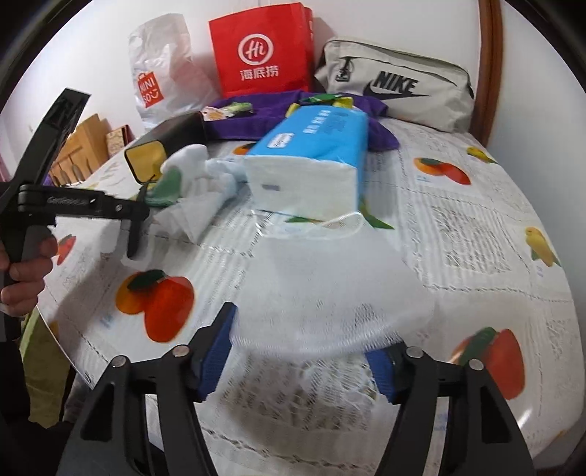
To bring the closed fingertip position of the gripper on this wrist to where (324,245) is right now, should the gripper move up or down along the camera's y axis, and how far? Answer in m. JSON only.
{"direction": "up", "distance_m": 0.039}

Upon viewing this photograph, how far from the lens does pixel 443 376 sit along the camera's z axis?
6.1 centimetres

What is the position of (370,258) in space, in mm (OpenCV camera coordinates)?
(48, 6, 144)

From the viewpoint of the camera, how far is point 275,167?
0.159 meters

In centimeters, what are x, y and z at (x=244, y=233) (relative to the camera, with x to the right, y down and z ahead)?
(-4.3, -1.3, 17.9)

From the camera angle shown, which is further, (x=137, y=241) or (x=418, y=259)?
(x=137, y=241)

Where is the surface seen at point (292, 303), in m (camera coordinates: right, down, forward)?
(-0.003, 0.031, 0.127)

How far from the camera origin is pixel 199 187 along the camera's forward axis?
0.643 ft

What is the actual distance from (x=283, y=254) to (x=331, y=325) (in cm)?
6.5

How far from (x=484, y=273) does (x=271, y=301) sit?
0.545 feet

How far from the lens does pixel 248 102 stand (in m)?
0.410

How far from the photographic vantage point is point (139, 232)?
0.184m

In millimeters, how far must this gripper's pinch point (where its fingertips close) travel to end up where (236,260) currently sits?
63

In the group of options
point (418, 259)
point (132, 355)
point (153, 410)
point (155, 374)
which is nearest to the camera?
point (155, 374)

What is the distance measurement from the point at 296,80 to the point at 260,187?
0.412 metres

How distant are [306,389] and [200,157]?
234mm

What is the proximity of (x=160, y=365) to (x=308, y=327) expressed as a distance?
0.074m

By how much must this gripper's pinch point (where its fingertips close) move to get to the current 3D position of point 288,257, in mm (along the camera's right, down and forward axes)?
(-7, -31, 26)

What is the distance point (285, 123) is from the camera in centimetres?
19.7

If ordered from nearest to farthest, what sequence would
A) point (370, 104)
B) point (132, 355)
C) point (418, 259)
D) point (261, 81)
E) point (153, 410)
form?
point (153, 410) < point (132, 355) < point (418, 259) < point (370, 104) < point (261, 81)

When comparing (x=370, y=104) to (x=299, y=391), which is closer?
(x=299, y=391)

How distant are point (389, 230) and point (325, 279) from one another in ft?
0.245

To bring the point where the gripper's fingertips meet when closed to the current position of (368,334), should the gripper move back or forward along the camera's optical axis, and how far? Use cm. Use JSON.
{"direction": "back", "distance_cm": 3.2}

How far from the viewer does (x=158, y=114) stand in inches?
17.34

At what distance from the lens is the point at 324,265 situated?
0.476 ft

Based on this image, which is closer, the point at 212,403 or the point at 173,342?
the point at 212,403

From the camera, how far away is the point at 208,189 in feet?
0.650
